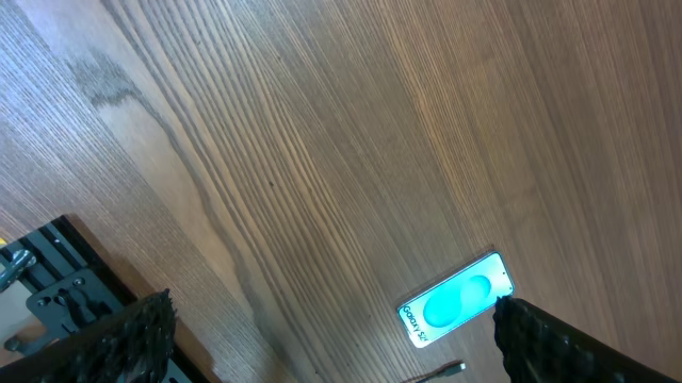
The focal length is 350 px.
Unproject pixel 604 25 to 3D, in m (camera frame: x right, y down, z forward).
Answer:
(0.293, -0.187, 0.381)

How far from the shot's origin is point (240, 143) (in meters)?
0.34

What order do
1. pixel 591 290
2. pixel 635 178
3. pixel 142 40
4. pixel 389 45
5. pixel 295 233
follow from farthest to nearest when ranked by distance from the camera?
pixel 591 290, pixel 635 178, pixel 295 233, pixel 389 45, pixel 142 40

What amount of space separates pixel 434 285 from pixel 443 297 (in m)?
0.02

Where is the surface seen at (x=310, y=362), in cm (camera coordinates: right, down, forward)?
(-3.8, 20.9, 42.2)

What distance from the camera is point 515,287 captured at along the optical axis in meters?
0.45

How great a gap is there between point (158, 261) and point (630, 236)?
593 millimetres

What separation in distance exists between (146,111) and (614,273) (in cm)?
61.3

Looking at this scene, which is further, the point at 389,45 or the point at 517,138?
the point at 517,138

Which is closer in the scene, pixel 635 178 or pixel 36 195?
pixel 36 195

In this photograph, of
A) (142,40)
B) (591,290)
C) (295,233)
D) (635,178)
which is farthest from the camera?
(591,290)

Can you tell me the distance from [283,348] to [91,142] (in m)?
0.30

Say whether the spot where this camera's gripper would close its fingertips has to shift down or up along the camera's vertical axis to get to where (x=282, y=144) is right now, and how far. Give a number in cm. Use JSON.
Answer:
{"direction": "up", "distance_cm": 8.3}

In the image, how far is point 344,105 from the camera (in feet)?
1.15

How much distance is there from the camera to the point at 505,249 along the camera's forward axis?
432mm

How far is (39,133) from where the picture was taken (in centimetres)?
30.7

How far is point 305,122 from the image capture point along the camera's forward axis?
34.7 centimetres

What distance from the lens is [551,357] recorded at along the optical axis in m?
0.08

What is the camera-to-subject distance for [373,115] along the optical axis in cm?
35.8

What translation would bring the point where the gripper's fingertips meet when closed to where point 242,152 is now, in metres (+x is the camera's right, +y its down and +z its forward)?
(-0.098, -0.073, 0.248)

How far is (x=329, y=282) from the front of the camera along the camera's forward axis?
1.305 feet

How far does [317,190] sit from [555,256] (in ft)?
1.08

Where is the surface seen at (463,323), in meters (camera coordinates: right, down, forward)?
(0.158, 0.172, 0.449)

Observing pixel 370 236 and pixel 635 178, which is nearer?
pixel 370 236

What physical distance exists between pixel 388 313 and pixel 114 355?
0.38 meters

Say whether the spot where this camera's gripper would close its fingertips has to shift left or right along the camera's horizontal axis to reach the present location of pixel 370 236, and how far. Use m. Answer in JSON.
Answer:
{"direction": "right", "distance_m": 0.033}

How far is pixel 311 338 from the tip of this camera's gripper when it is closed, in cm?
35.1
